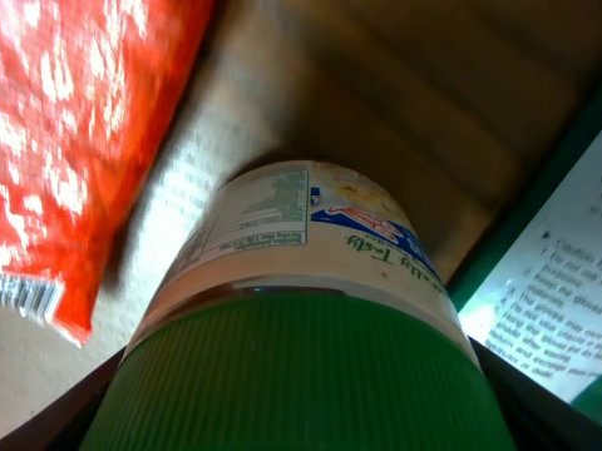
In the picture from the camera on the wrist, what's the up/down difference between the red pouch and the gripper's direction line? [cm] A rough figure will do.
up: 6
sideways move needed to align with the red pouch? [cm] A rough figure will do.
left: 5
